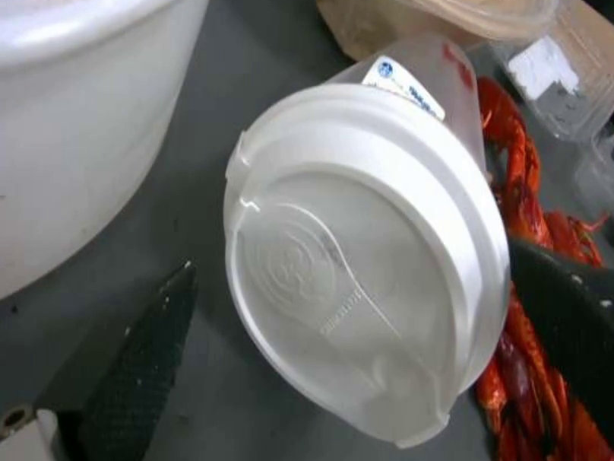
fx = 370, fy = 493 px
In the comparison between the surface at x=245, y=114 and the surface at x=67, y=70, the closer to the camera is the surface at x=67, y=70.
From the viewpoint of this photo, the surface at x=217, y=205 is 17 centimeters away.
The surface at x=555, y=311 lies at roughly 9 centimeters from the camera.
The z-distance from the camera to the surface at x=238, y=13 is 22 centimeters.
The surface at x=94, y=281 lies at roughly 14 centimeters from the camera.
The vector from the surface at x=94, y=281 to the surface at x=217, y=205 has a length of 5 centimeters.
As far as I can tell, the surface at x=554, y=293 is 9 centimeters from the camera.
